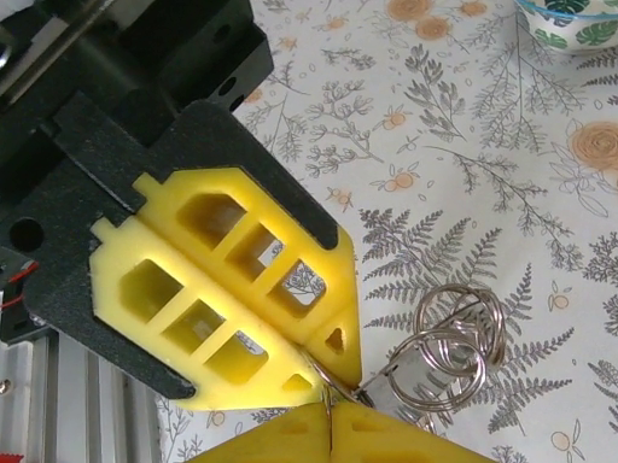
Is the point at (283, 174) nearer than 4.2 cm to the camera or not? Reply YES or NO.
NO

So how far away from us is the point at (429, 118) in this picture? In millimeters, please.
348 mm

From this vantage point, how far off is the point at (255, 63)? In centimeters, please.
13.5 cm

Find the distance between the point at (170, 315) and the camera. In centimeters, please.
9.4 cm

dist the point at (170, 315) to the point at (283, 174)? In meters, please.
0.036 m

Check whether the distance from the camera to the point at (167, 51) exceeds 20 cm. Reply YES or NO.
NO

